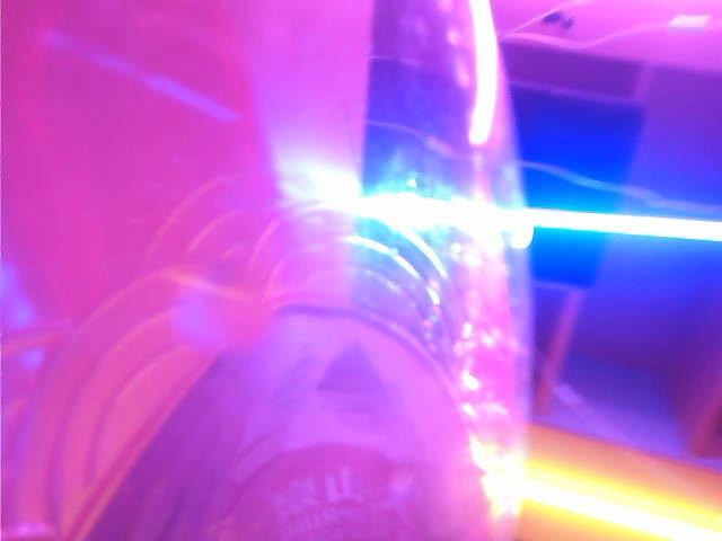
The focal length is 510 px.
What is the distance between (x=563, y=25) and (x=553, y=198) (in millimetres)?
369

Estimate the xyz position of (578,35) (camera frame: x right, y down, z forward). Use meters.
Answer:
(0.450, -0.499, 1.101)

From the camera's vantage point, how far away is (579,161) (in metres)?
1.070

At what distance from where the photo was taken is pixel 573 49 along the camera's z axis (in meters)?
1.114

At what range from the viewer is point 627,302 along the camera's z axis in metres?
1.509

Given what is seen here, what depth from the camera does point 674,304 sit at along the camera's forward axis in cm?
148.6

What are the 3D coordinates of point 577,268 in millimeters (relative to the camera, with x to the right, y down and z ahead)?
(478, 0, 1173)

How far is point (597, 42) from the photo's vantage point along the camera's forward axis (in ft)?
3.615

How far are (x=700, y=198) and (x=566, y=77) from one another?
0.427 metres

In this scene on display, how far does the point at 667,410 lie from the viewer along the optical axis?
1.599 meters

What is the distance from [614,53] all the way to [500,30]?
9.75 inches

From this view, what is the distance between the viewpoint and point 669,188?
3.945 ft

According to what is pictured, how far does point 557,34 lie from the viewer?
1.106 meters

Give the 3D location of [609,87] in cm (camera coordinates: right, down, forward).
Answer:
(53.4, -40.1, 113.8)

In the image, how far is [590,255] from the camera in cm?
115.0
